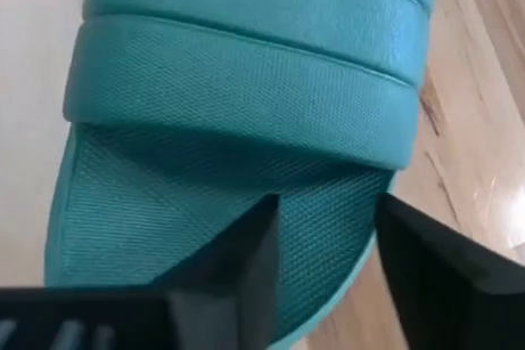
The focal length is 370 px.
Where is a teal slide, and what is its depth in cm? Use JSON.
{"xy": [246, 111], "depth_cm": 8.6}
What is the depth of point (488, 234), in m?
0.160
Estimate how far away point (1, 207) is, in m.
0.113
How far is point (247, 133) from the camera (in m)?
0.086
